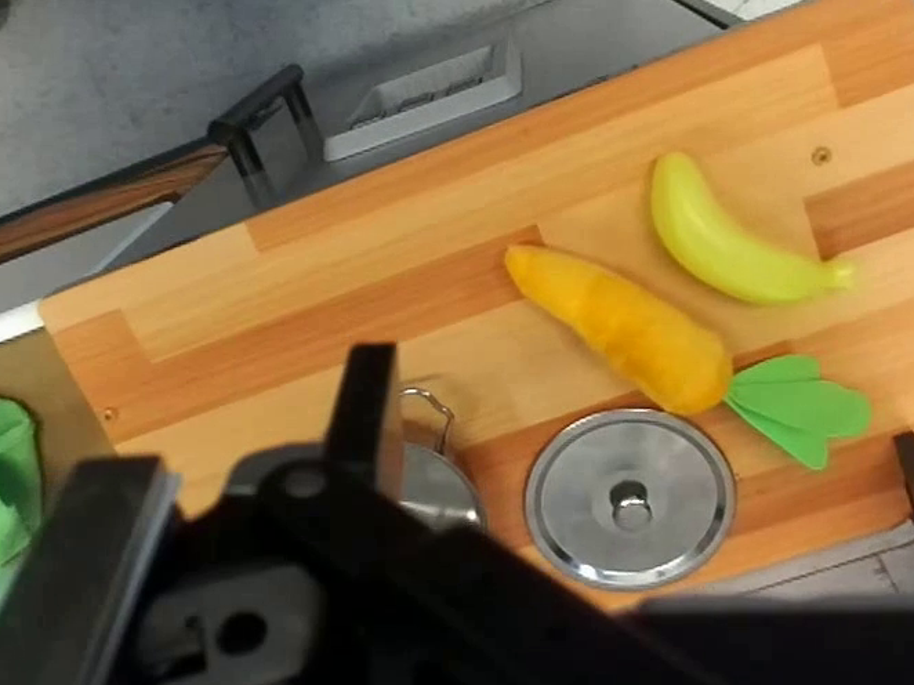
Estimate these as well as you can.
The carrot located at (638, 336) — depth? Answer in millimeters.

411 mm

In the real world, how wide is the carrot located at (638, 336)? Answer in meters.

0.034 m

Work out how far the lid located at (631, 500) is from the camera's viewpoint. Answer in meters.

0.459 m

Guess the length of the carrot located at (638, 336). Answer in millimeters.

107 mm

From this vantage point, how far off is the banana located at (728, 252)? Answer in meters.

0.418 m

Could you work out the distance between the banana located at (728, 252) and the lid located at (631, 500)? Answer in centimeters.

12.4 cm

